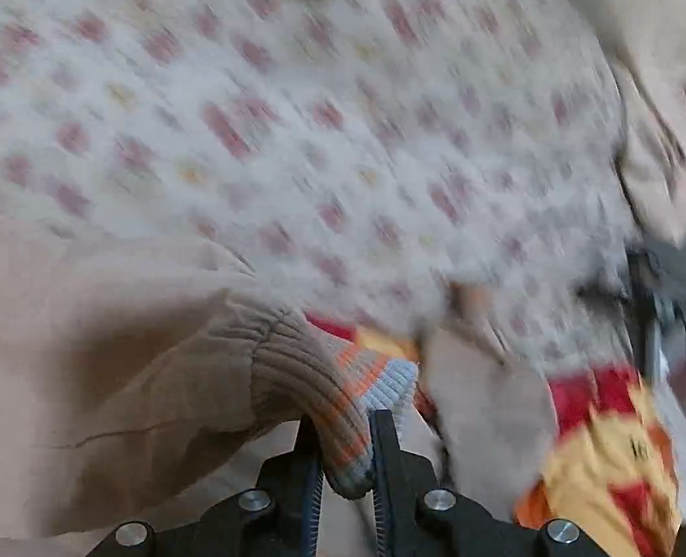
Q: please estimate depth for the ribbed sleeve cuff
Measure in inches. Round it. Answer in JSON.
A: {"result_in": 4}
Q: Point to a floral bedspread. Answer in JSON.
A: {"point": [235, 106]}
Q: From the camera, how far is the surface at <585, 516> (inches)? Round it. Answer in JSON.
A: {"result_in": 12}
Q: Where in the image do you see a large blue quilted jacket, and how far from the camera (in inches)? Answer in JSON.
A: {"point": null, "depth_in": null}
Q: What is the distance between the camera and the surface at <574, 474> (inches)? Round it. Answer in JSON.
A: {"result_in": 14}
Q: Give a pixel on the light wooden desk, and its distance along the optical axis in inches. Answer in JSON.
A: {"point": null, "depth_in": null}
